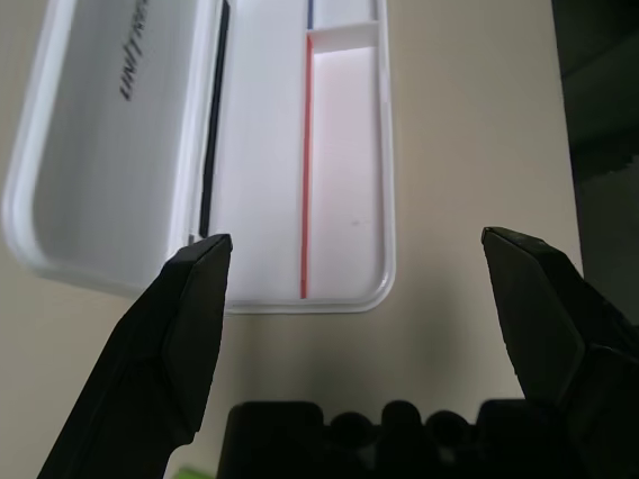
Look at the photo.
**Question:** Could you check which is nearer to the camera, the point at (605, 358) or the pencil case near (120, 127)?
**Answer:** point at (605, 358)

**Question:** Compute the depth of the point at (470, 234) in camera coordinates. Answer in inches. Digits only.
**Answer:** 7.4

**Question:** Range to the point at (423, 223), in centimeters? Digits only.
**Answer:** 19.3

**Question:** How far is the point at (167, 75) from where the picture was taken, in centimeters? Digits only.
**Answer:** 19.4

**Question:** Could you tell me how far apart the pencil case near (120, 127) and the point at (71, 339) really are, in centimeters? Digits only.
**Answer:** 10.5

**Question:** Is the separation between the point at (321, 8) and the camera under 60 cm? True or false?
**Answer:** True.

